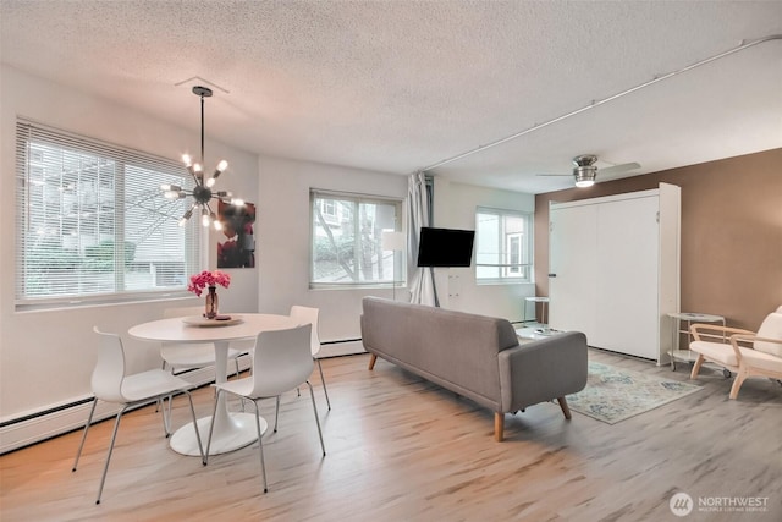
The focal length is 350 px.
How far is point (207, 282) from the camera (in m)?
2.569
